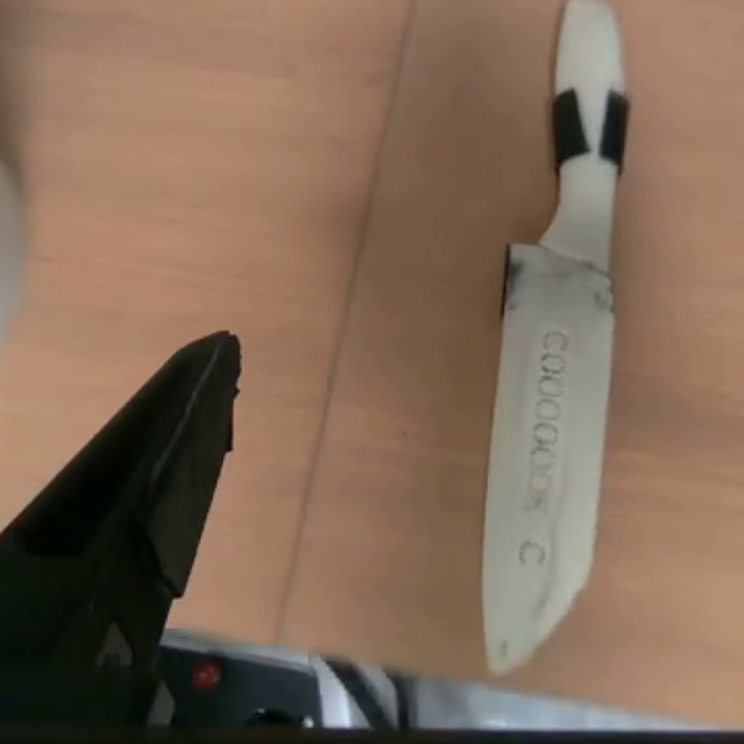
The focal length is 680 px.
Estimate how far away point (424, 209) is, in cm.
30.5
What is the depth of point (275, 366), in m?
0.286
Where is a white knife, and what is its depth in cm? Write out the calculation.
Pixel: (546, 466)
Endpoints: (503, 333), (612, 342)
Size in the image = sqrt((612 - 503)^2 + (342 - 333)^2) = 109 px
Real size: about 4.4 cm
Depth = focal length * real size / size in the image = 680 * 4.4 / 109 = 27.4 cm
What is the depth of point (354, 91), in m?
0.323
